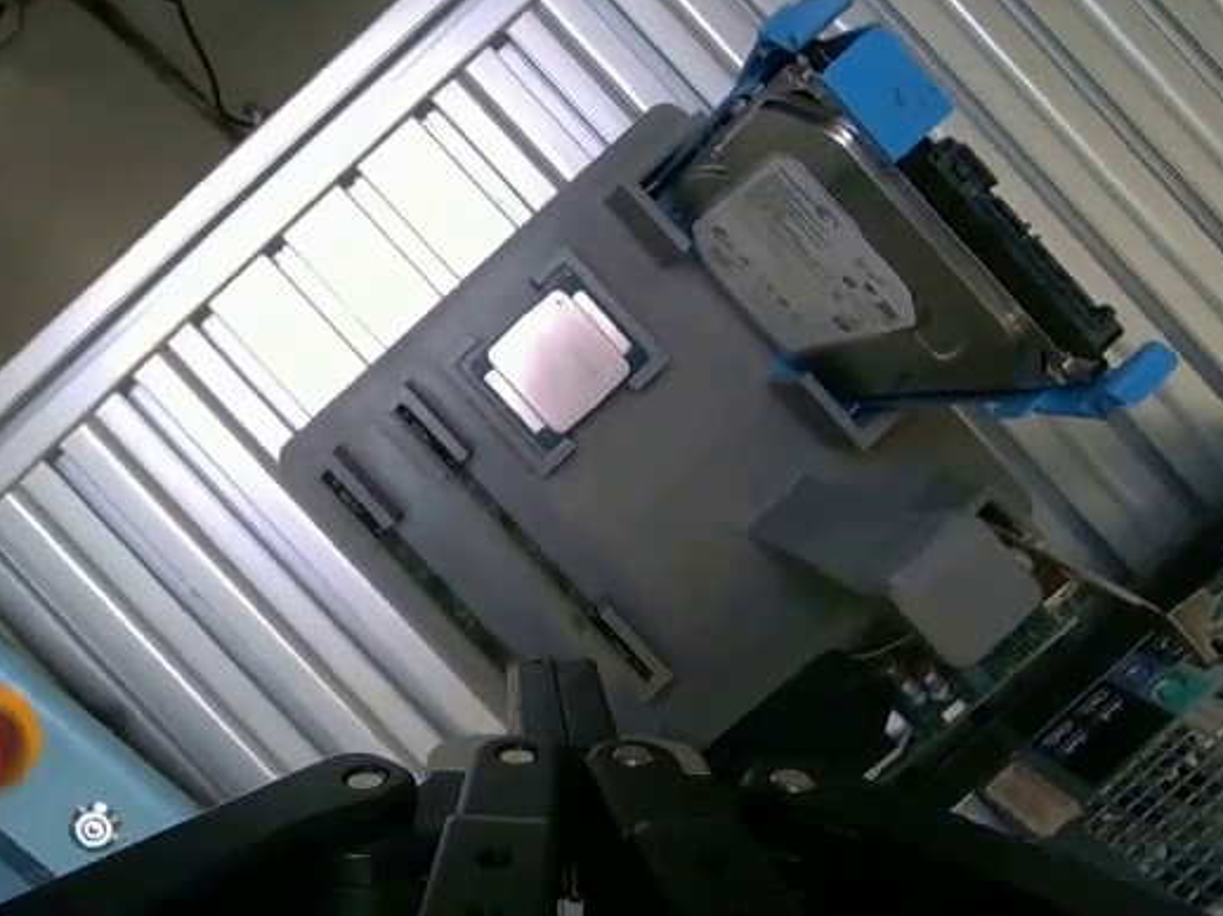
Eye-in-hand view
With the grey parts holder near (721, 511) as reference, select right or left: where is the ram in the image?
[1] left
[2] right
[1] left
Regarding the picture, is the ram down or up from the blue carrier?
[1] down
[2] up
[1] down
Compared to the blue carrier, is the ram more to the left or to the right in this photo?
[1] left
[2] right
[1] left
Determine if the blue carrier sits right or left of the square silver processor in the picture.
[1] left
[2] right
[2] right
